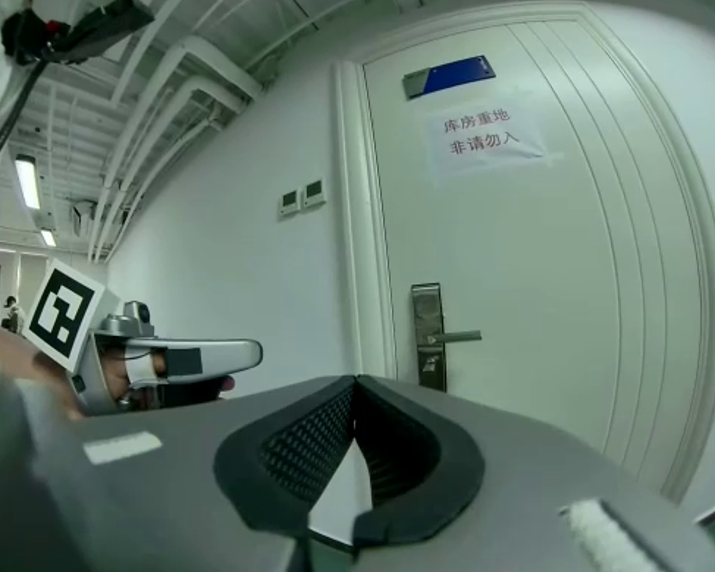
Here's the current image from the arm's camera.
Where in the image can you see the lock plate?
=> x=427, y=333
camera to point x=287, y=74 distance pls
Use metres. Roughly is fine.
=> Approximately 0.80 m.
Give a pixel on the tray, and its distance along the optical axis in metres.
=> Can't see any tray.
